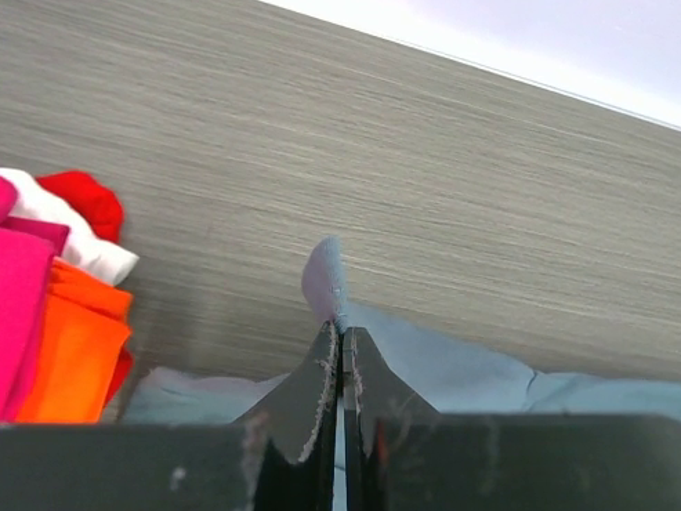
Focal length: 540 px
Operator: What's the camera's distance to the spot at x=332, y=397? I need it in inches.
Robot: That's 3.8 in.
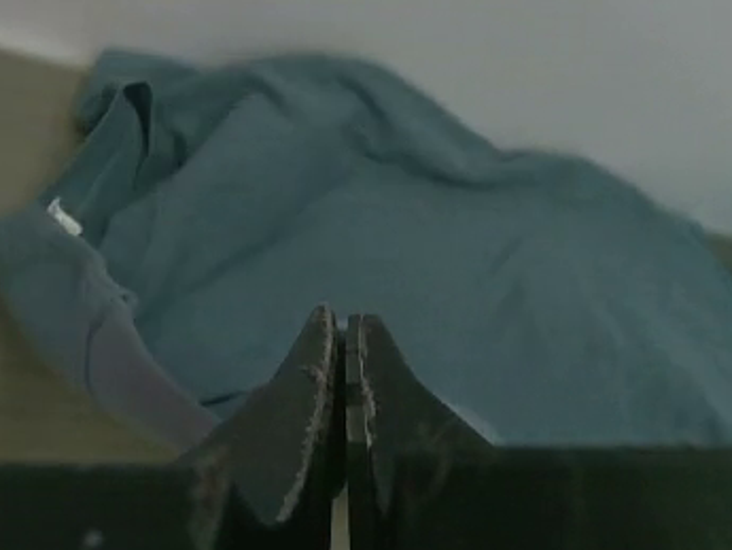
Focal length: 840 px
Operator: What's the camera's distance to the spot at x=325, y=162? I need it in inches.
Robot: That's 23.1 in.
